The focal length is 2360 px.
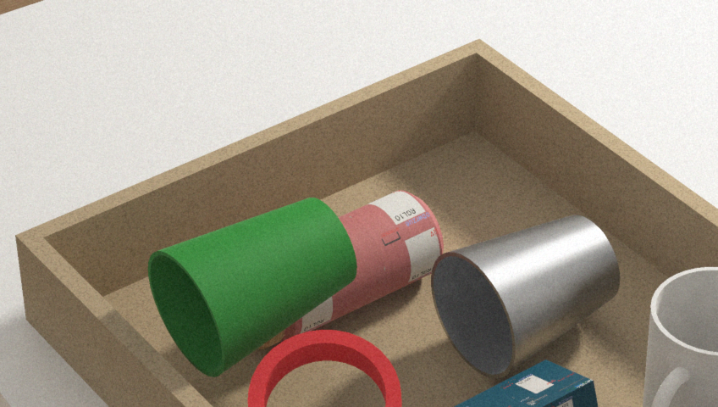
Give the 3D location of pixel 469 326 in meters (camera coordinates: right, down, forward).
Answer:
(0.075, 0.083, 1.613)

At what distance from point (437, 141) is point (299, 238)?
0.30 meters

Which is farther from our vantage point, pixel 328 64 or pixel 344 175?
pixel 328 64

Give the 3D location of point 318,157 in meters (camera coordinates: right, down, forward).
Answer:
(-0.029, -0.034, 1.724)

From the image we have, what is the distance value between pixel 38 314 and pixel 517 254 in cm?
33.4

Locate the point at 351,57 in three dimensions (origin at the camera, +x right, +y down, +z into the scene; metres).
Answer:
(-0.006, -0.117, 1.903)

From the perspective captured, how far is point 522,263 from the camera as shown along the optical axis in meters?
1.55

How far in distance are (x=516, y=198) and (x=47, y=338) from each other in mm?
365

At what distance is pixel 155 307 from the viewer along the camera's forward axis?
5.422 ft

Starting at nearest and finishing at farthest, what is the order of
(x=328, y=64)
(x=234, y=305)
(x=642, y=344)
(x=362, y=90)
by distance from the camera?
(x=234, y=305) → (x=642, y=344) → (x=362, y=90) → (x=328, y=64)

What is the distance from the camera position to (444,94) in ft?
5.82

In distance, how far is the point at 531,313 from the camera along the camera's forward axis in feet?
5.06

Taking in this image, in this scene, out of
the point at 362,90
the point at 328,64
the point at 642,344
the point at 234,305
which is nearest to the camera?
the point at 234,305

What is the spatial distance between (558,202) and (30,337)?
1.315 feet

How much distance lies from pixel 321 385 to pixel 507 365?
0.12m

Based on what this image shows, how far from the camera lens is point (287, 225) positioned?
152.3 centimetres

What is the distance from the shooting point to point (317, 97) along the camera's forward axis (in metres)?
1.86

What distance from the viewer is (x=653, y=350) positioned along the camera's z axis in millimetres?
1473

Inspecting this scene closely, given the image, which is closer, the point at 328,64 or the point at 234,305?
the point at 234,305

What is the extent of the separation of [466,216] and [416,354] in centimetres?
15.7

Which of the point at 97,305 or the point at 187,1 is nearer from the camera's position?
the point at 97,305

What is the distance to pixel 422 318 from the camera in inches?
64.55

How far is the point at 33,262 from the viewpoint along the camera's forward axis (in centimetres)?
159.3
